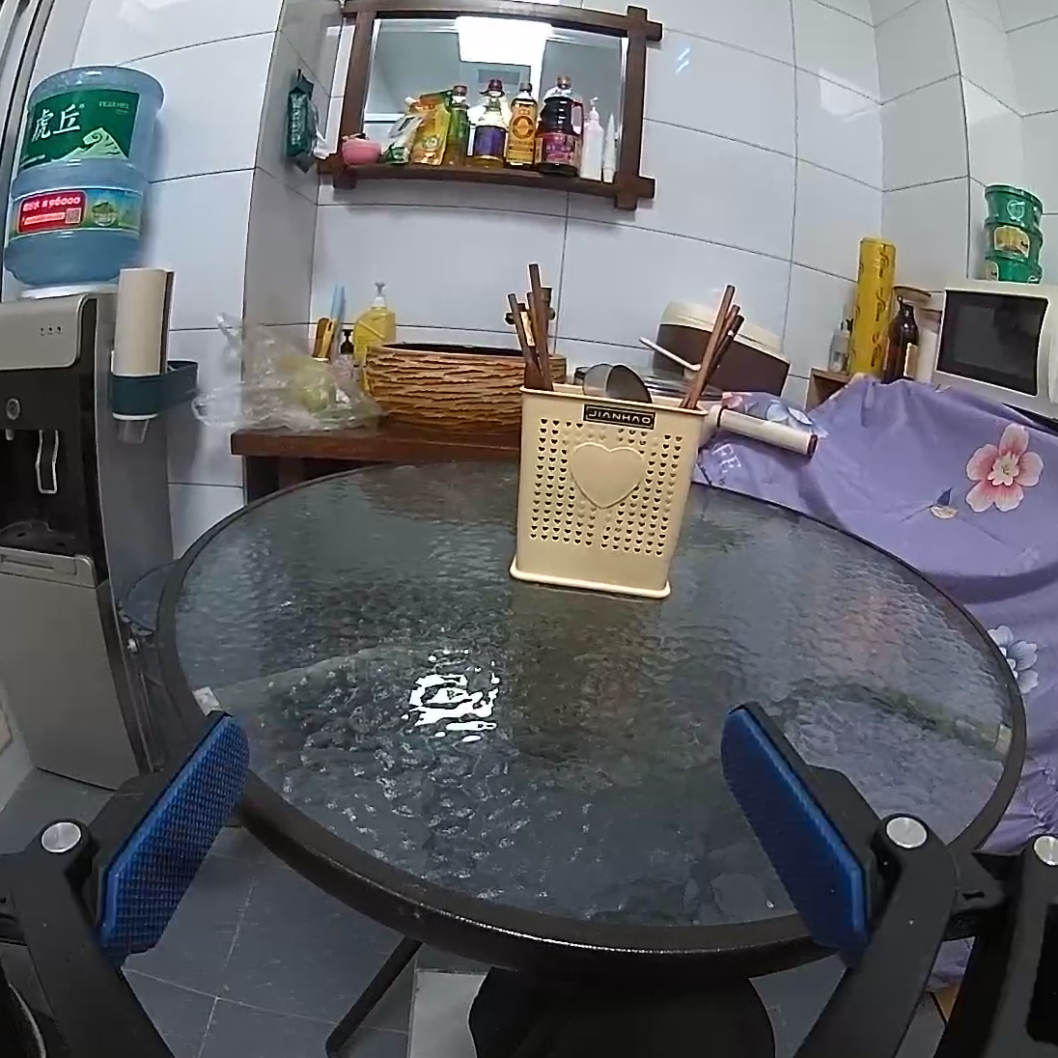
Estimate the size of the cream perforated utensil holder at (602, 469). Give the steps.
Actual size ≈ 13.1 cm
Opposite edges: (519, 479), (686, 502)
Size in the image = sqrt((686 - 519)^2 + (502 - 479)^2) = 169 px
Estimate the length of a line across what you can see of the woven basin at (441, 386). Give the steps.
Actual size ≈ 14.1 cm
Opposite edges: (440, 427), (446, 345)
Size in the image = sqrt((446 - 440)^2 + (427 - 345)^2) = 82 px
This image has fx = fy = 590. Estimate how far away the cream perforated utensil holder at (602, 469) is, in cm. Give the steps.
Depth = focal length * actual size / size in the image = 590 * 13.1 / 169 = 45.7 cm
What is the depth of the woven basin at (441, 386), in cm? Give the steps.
Depth = focal length * actual size / size in the image = 590 * 14.1 / 82 = 101.5 cm
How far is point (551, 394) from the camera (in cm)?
42.8
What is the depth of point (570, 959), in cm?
18.0
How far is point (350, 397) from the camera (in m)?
1.008
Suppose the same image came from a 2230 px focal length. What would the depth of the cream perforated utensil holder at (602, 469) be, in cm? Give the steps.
Depth = focal length * actual size / size in the image = 2230 * 13.1 / 169 = 172.9 cm
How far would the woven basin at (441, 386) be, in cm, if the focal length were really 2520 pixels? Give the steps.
Depth = focal length * actual size / size in the image = 2520 * 14.1 / 82 = 433.3 cm
